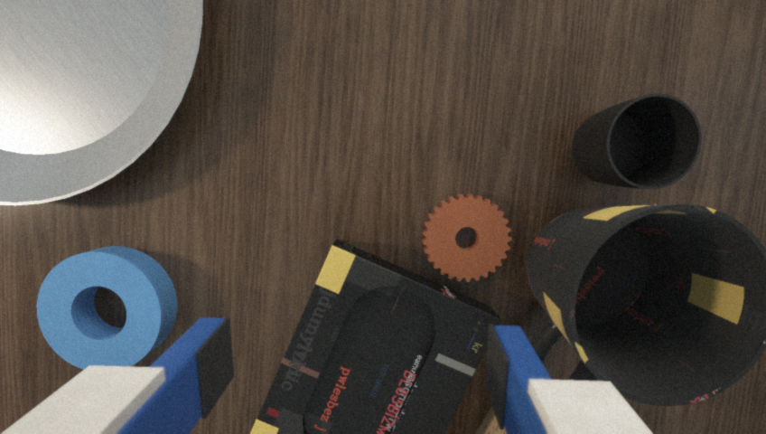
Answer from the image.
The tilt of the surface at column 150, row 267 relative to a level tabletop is 90 degrees.
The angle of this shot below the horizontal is 84 degrees.
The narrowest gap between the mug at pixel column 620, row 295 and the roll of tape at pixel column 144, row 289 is 20 centimetres.
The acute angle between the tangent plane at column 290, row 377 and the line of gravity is 90 degrees.
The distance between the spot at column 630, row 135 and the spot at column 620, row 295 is 9 centimetres.
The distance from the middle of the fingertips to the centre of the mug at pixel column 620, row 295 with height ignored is 13 centimetres.
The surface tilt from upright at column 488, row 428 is 0 degrees.
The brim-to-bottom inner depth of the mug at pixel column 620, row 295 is 7 centimetres.
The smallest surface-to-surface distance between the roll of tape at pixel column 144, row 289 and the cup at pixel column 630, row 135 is 25 centimetres.
